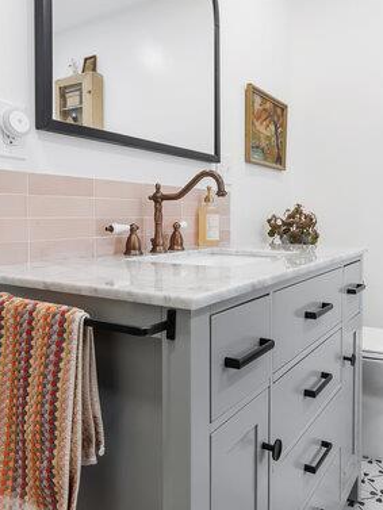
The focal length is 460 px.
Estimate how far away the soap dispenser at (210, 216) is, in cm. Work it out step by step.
Edges: (209, 186), (208, 246)
Real span: about 23.0 cm
Span in the image = sqrt((209 - 208)^2 + (246 - 186)^2) = 60 px
Distance from the camera = focal length * real span / span in the image = 460 * 23.0 / 60 = 176.3 cm
